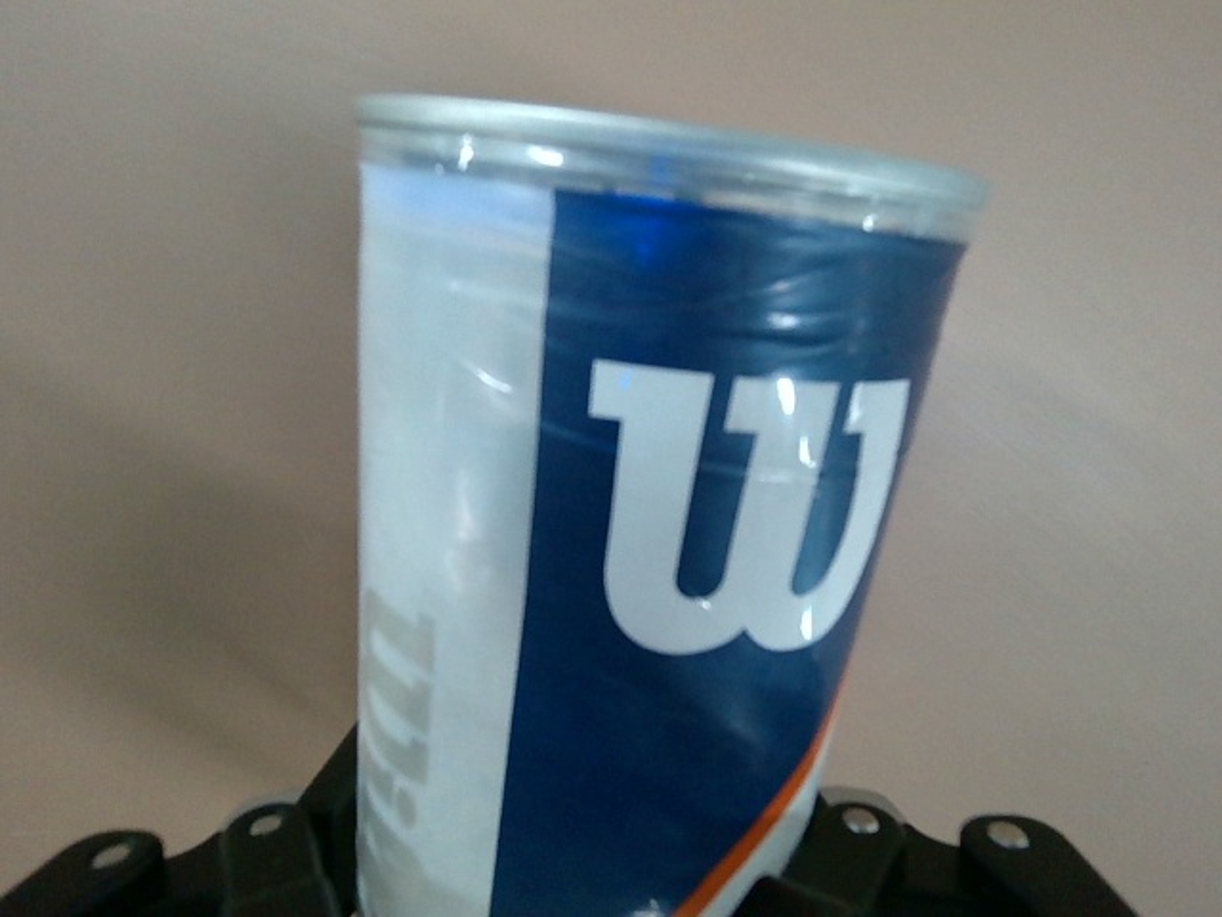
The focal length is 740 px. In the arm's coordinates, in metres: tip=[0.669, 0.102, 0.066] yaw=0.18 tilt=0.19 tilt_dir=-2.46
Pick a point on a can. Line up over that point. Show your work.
Can: pixel (652, 335)
Spot straight below the gripper: (611, 617)
Gap right in the image ≈ 0.025 m
Gap up in the image ≈ 0.089 m
Image right, in the arm's axes = (cos(yaw), sin(yaw)) = (cos(0.18), sin(0.18)) = (0.984, 0.179)
Image up, in the arm's axes = (-sin(yaw), cos(yaw)) = (-0.179, 0.984)
Move = gap right × image right + gap up × image up = 0.025 × (0.984, 0.179) + 0.089 × (-0.179, 0.984) = (0.009, 0.092) m
Goal = tip + move = (0.669, 0.102) + (0.009, 0.092) = (0.678, 0.194) m
Distance to move = √(0.009² + 0.092²) = 0.092 m
Lined up before moving (within 0.02 m)? 0.092 ≥ 0.02, so no
